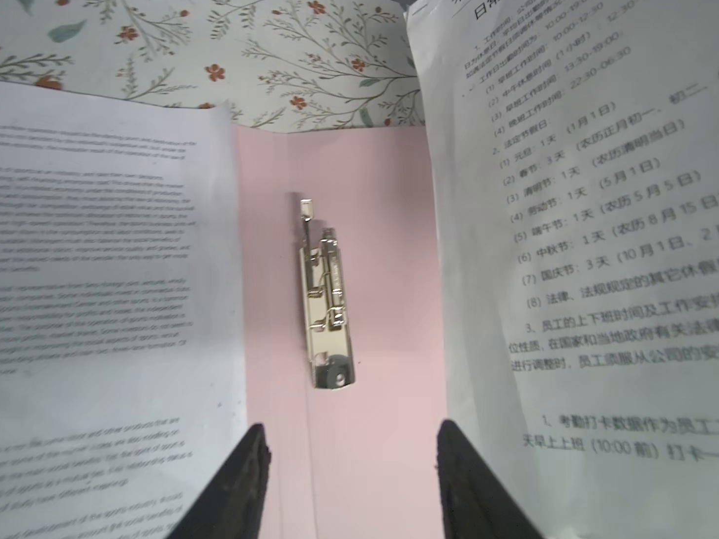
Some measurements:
What is the current distance between the fingertips and the clip seen at x=323, y=283 (centimetres)? Answer: 16.5 cm
By how much, and which way, is the pale pink folder seen at x=352, y=492 off to the side of the gripper (centimetres)? Answer: 0.2 cm right
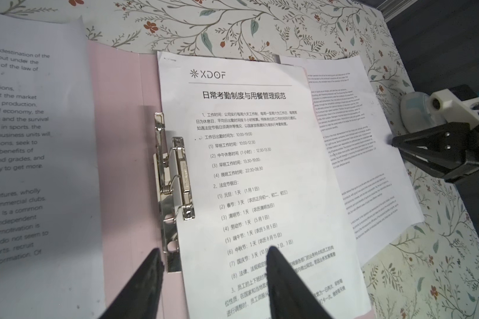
What is the current distance between the fingertips and the silver metal clip seen at x=165, y=177 (centimetres)? Answer: 10.1 cm
By how much, and which way, is the pale pink folder seen at x=124, y=72 off to the side of the gripper (centimetres)? Answer: 8.6 cm left
